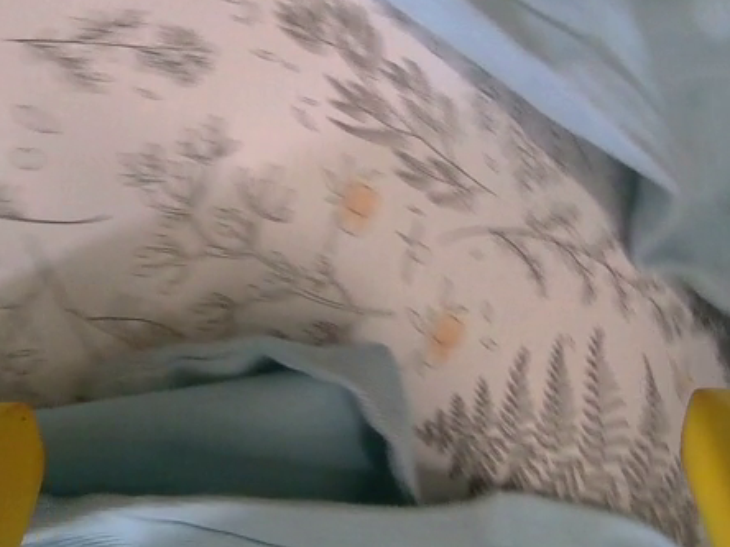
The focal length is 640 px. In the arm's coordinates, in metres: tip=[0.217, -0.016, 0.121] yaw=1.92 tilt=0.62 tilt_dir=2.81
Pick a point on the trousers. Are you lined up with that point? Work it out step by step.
Trousers: at (226, 441)
Spot straight below the gripper: (204, 313)
Gap right in the picture ≈ 0.002 m
Gap up in the picture ≈ -0.034 m
Picture right, in the arm's axes = (cos(yaw), sin(yaw)) = (cos(1.92), sin(1.92)) = (-0.342, 0.940)
Picture up, in the arm's axes = (-sin(yaw), cos(yaw)) = (-0.940, -0.342)
Move = gap right × picture right + gap up × picture up = 0.002 × (-0.342, 0.940) + (-0.034) × (-0.940, -0.342) = (0.031, 0.014) m
Target = tip + move = (0.217, -0.016) + (0.031, 0.014) = (0.248, -0.002) m
Distance to move = √(0.031² + 0.014²) = 0.034 m
Lined up (within 0.02 m)? 0.034 ≥ 0.02, so no
